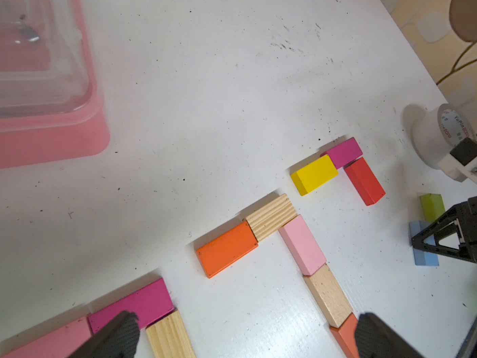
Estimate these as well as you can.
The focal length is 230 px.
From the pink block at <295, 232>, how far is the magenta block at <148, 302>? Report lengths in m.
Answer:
The pink block at <295, 232> and the magenta block at <148, 302> sit about 0.160 meters from each other.
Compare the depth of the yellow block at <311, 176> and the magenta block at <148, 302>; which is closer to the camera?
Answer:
Out of the yellow block at <311, 176> and the magenta block at <148, 302>, closest to the camera is the magenta block.
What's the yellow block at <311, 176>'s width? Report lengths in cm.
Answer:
The real width of the yellow block at <311, 176> is roughly 3.0 centimeters.
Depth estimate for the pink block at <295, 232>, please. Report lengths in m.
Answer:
From the viewpoint of this photo, the pink block at <295, 232> is 0.260 meters away.
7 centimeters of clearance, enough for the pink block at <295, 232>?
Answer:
Yes
